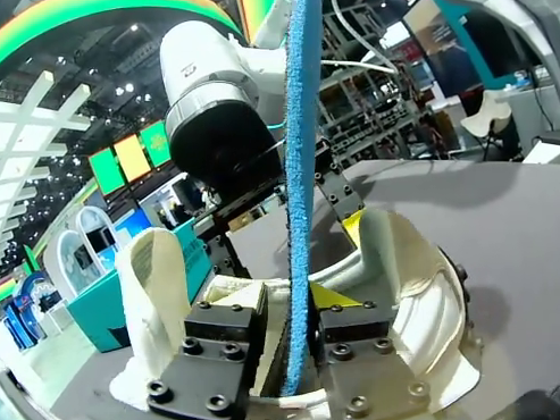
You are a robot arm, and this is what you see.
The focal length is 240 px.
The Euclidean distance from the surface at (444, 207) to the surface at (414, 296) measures ten inches.
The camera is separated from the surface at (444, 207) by eleven inches.
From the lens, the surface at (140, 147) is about two hundred thirty-nine inches away.
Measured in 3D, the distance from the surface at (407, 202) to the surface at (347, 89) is eighty-eight inches.
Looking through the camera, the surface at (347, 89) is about eighty-six inches away.
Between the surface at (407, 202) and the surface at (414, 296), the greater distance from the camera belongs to the surface at (407, 202).
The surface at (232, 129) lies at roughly six inches from the camera.
